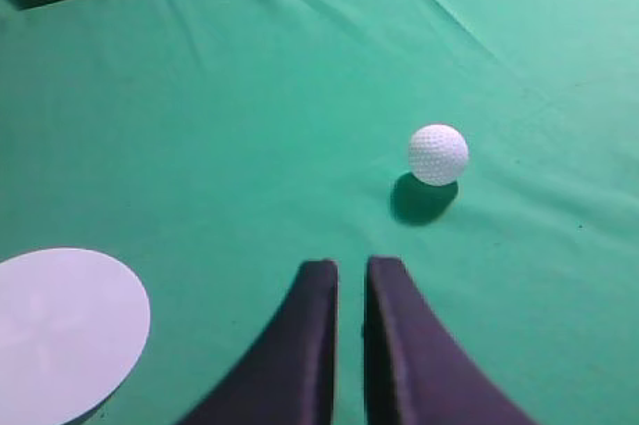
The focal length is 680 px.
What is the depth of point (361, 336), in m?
0.38
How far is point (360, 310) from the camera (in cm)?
38.7
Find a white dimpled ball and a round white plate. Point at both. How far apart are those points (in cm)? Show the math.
White dimpled ball: pixel (439, 147), depth: about 43.2 cm
Round white plate: pixel (43, 334), depth: about 38.6 cm
Offset in the image plane: about 25.1 cm
Depth offset = 43.2 - 38.6 = 4.6 cm
Total distance = sqrt(offset in the image plane^2 + depth offset^2) = sqrt(25.1^2 + 4.6^2) = 25.5 cm
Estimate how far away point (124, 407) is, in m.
0.36
